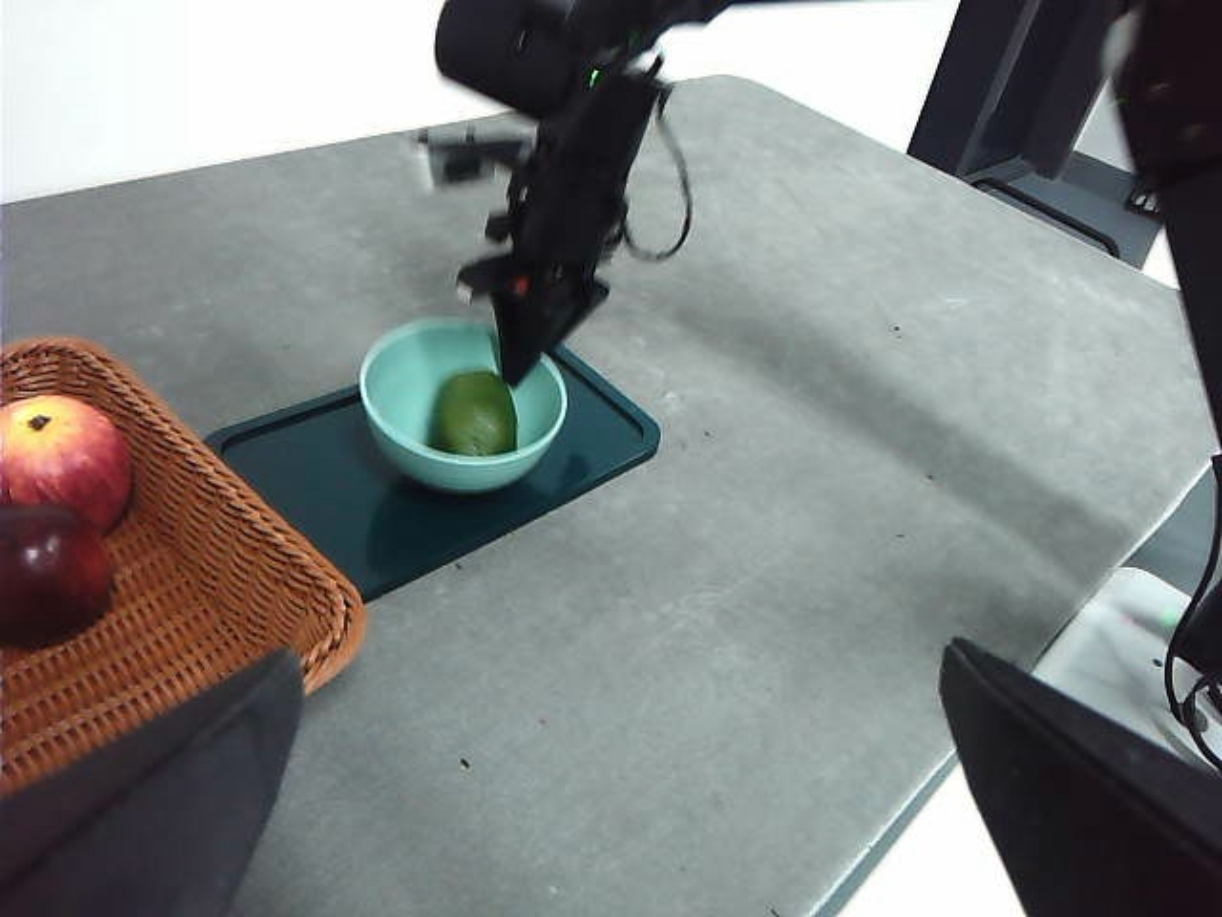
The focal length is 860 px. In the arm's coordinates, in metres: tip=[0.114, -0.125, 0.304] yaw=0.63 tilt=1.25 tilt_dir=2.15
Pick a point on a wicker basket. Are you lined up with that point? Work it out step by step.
Wicker basket: pixel (218, 583)
Where the gripper would land, going straight down: below the image
Error right in the image ≈ -0.179 m
Error up in the image ≈ 0.230 m
Image right, in the arm's axes = (cos(yaw), sin(yaw)) = (cos(0.63), sin(0.63)) = (0.808, 0.589)
Image up, in the arm's axes = (-sin(yaw), cos(yaw)) = (-0.589, 0.808)
Move = error right × image right + error up × image up = -0.179 × (0.808, 0.589) + 0.230 × (-0.589, 0.808) = (-0.280, 0.080) m
Target = tip + move = (0.114, -0.125) + (-0.280, 0.080) = (-0.166, -0.045) m
Distance to move = √((-0.280)² + 0.080²) = 0.291 m
Lined up (within 0.02 m)? 0.291 ≥ 0.02, so no
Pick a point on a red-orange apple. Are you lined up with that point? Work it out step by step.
Red-orange apple: pixel (65, 457)
Where the gripper would land, going straight down: below the image
Error right in the image ≈ -0.250 m
Error up in the image ≈ 0.256 m
Image right, in the arm's axes = (cos(yaw), sin(yaw)) = (cos(0.63), sin(0.63)) = (0.808, 0.589)
Image up, in the arm's axes = (-sin(yaw), cos(yaw)) = (-0.589, 0.808)
Move = error right × image right + error up × image up = -0.250 × (0.808, 0.589) + 0.256 × (-0.589, 0.808) = (-0.353, 0.060) m
Target = tip + move = (0.114, -0.125) + (-0.353, 0.060) = (-0.239, -0.065) m
Distance to move = √((-0.353)² + 0.060²) = 0.358 m
Lined up (within 0.02 m)? 0.358 ≥ 0.02, so no
